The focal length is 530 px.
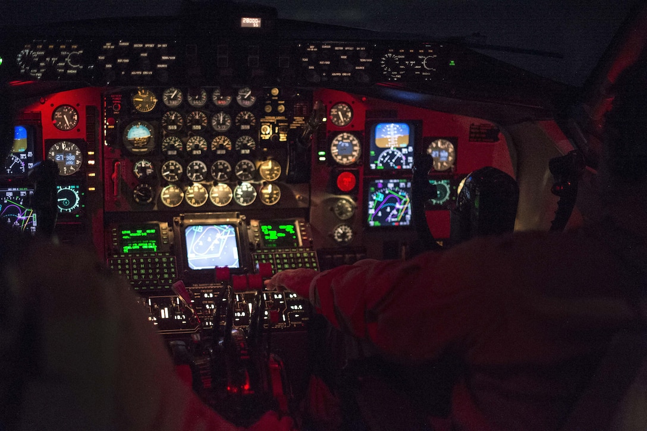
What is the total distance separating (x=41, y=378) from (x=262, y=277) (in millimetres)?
2408

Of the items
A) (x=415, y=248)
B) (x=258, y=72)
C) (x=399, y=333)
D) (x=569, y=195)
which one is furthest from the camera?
(x=415, y=248)

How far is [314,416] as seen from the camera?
2.55 m

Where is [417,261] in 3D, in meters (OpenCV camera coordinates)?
(0.18, 0.09, 1.01)

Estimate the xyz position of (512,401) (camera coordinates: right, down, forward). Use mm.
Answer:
(400, 393, 1110)

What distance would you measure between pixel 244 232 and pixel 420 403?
1.53m

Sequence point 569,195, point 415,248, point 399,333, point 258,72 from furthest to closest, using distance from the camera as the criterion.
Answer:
point 415,248
point 258,72
point 569,195
point 399,333

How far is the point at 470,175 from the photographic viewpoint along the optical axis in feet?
6.73

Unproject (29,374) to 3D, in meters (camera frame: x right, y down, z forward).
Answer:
(-0.37, 0.20, 0.66)

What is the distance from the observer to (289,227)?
3.42 meters

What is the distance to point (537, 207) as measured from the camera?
3.35 metres

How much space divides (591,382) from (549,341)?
0.62ft

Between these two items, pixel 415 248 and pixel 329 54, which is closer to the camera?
pixel 329 54

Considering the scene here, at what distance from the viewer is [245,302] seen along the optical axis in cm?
312

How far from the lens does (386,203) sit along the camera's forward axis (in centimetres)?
354

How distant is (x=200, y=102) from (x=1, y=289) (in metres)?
2.79

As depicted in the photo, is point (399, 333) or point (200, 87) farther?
point (200, 87)

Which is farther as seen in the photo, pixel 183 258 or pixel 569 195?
pixel 183 258

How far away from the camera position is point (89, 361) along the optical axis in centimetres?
68

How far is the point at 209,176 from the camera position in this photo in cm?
333

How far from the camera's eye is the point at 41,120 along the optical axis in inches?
124

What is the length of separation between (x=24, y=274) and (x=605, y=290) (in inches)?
36.4

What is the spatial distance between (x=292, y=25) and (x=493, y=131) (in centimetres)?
152
